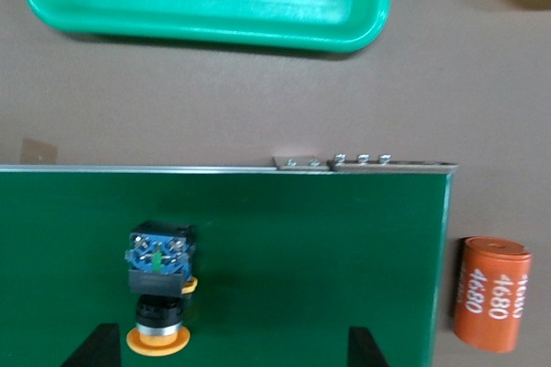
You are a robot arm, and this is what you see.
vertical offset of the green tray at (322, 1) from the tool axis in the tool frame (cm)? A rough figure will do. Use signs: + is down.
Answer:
-19
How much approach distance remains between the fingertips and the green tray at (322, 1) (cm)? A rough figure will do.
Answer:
14
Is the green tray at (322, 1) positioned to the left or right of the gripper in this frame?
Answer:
right
